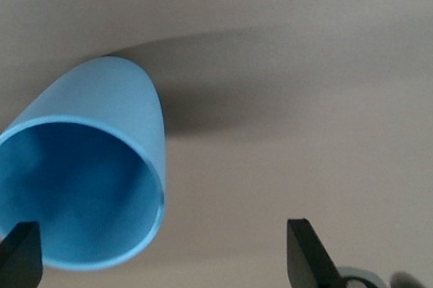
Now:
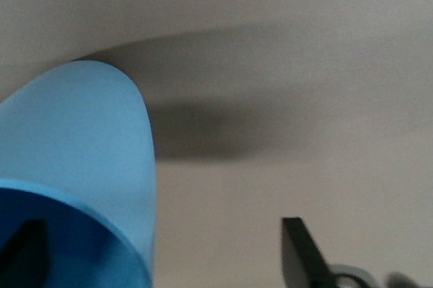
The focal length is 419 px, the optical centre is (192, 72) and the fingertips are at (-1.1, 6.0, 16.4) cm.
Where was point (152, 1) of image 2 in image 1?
[162, 10]
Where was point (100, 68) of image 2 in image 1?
[120, 62]
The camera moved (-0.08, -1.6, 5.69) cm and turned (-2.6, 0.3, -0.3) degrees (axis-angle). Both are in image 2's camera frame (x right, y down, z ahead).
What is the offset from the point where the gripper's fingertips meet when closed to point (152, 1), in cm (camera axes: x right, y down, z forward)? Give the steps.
Match in image 1: (162, 10)
Lens distortion: small
Without the rotation = (162, 10) rotated by (2.6, -0.3, 0.3) degrees = (160, -10)
Shift in y = -10 - 1 = -11 px
Pixels from centre = -10 - 72 = -82 px
Depth = (focal length * move down - pixels from centre * move ahead) / shift = (419 * (-1.6) - (-82) * 5.69) / (-11) = (-670.4 - (-466.58)) / (-11) = -203.82 / (-11) = 18.5 cm
Right of the camera = (x - centre x) * depth / focal length = (152 - 192) * 18.5 / 419 = -1.8 cm
Down from the camera = (y - centre y) * depth / focal length = (1 - 72) * 18.5 / 419 = -3.1 cm
Offset = (right, down, depth) - fingertips = (-1.8, -3.1, 18.5) - (-1.1, 6.0, 16.4) = (-0.7, -9.1, 2.1) cm
If I closed now, would that point be between the fingertips? no
